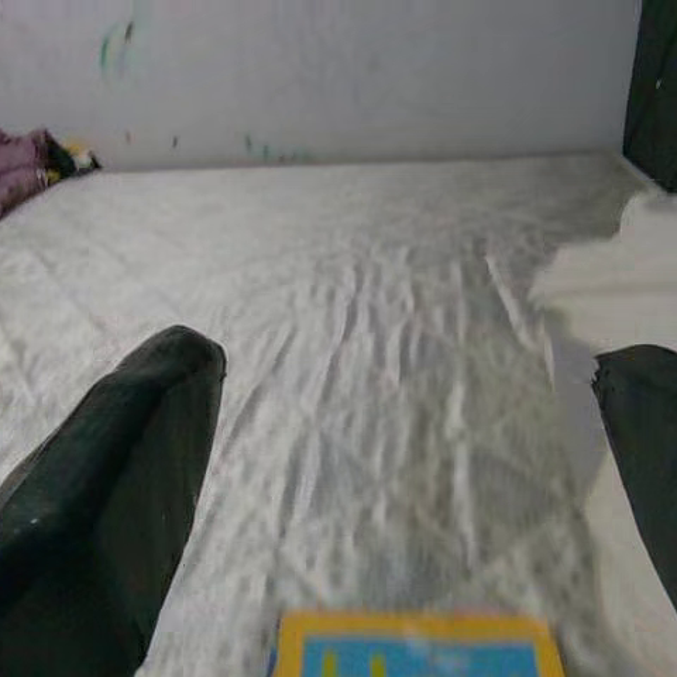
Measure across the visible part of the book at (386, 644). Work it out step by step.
Physical span ≈ 16.4 cm
Endpoints: (277, 644), (556, 644)
Span in the image = 556 - 277 = 279 px
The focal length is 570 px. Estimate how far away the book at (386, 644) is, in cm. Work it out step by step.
Distance = focal length · physical span / span in the image = 570 · 16.4 / 279 = 33.5 cm
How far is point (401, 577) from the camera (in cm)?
37.7
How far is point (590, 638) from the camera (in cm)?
33.6
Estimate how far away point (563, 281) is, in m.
0.529
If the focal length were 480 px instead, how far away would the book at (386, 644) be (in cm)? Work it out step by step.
Distance = focal length · physical span / span in the image = 480 · 16.4 / 279 = 28.2 cm
